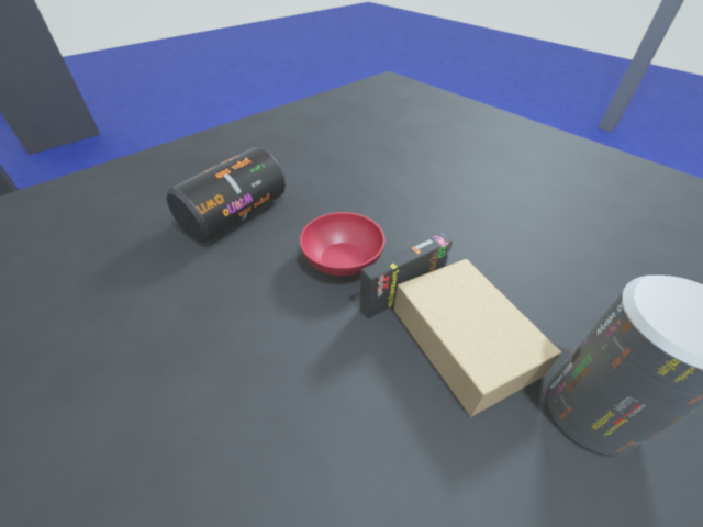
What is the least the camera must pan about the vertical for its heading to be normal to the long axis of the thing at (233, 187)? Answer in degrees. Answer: 52
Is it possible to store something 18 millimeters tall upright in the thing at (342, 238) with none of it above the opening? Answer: yes
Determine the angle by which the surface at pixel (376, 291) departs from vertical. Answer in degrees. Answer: 0
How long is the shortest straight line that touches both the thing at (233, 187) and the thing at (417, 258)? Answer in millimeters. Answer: 173
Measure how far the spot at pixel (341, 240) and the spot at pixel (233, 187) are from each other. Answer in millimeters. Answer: 130
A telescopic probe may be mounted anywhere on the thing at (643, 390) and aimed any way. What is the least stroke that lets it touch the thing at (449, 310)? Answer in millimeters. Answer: 5
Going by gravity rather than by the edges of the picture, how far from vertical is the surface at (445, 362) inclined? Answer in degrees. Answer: 0
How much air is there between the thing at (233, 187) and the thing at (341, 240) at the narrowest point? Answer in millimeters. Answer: 75
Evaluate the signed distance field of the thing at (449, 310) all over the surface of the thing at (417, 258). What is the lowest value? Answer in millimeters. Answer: 4
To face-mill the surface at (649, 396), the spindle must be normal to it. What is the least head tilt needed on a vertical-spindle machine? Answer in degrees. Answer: 90
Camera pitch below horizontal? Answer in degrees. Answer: 45
